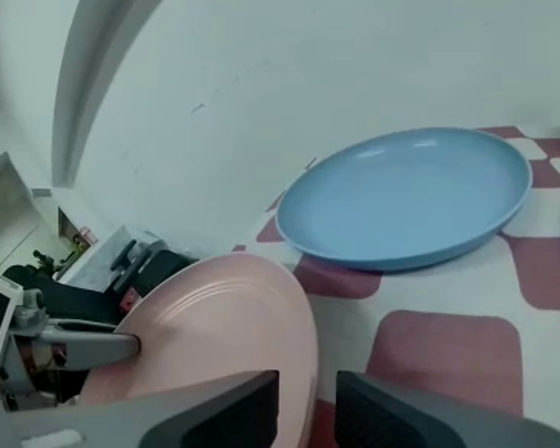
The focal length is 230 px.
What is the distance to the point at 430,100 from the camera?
39.2 cm

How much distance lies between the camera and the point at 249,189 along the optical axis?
82.1cm

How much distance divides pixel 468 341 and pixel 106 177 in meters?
1.813

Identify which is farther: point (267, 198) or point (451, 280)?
point (267, 198)

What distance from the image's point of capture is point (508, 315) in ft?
0.284

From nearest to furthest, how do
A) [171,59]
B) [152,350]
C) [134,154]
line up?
[152,350]
[171,59]
[134,154]

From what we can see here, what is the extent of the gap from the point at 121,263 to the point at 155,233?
12.15 inches

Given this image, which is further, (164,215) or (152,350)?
(164,215)

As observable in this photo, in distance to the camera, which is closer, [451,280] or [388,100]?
[451,280]

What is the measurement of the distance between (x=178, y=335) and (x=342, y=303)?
15.5cm

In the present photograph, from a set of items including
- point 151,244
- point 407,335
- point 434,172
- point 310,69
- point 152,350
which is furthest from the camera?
point 151,244

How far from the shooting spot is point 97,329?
8.68 inches

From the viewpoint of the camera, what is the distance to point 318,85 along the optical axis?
0.497 metres

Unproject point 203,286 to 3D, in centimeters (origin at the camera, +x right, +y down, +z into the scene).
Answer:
(-7.8, 6.1, 22.5)

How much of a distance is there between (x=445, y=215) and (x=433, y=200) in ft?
0.092

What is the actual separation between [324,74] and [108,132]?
1.128 metres

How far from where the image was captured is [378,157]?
30.0cm

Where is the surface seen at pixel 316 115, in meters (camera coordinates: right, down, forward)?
(0.085, -0.266, 0.544)

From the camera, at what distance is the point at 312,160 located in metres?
0.626

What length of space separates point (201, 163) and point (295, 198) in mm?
684

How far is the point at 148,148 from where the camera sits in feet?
3.148

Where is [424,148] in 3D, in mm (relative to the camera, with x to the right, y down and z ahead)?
(183, -104, 264)

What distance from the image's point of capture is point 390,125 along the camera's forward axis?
465 mm
